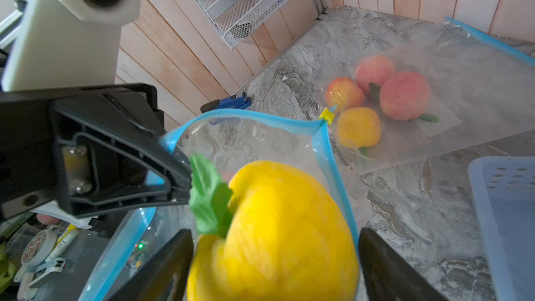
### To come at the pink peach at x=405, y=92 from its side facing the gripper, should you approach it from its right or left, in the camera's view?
Left

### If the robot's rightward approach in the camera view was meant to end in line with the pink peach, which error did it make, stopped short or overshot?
Stopped short

